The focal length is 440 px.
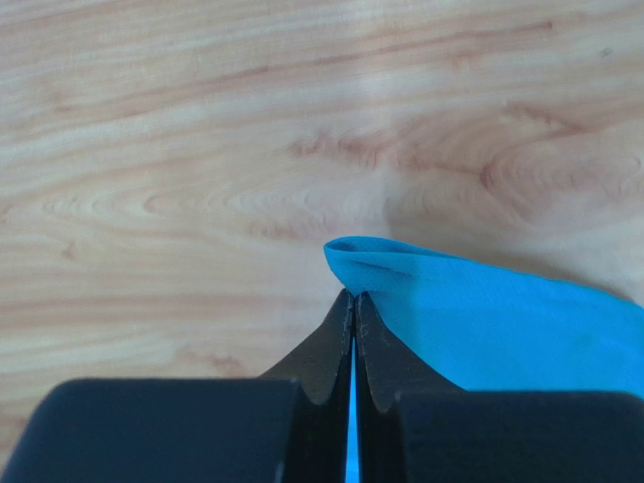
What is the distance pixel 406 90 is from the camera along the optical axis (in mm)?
189

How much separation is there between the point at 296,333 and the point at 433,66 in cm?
14.0

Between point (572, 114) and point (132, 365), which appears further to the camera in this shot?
point (132, 365)

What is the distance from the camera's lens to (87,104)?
234 millimetres

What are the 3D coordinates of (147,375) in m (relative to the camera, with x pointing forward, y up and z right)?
(0.245, -0.074, -0.095)

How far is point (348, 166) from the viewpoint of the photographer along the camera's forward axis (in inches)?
7.90

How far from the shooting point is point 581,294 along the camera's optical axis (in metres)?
0.173

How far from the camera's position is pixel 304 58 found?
20.0cm

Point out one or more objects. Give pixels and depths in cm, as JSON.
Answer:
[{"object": "cloth", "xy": [516, 327], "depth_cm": 18.2}]

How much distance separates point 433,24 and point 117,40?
6.11 inches

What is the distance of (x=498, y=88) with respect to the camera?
0.179m

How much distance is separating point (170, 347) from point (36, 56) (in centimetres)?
16.8

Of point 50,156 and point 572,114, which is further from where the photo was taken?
point 50,156

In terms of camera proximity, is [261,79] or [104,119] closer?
[261,79]

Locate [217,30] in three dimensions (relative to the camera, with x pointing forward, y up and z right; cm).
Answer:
(21.0, 10.0, -4.9)

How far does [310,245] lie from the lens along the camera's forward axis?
21.0 cm

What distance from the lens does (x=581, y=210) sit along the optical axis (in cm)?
17.5

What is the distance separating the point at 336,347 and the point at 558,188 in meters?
0.135
